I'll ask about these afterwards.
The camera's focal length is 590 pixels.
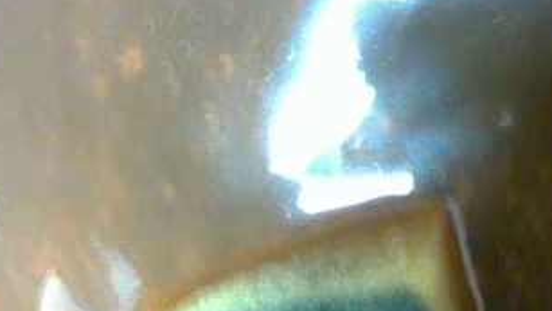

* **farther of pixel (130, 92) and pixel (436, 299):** Pixel (130, 92)
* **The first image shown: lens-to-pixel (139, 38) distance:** 10 centimeters
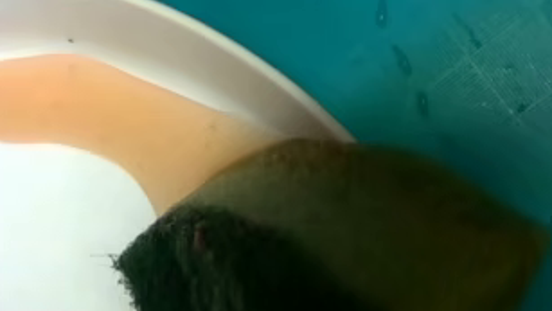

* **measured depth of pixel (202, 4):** 11 centimeters
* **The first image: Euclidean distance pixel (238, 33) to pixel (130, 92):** 2 centimeters
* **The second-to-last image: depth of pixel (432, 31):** 9 centimeters
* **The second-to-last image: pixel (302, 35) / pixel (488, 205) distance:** 4 centimeters
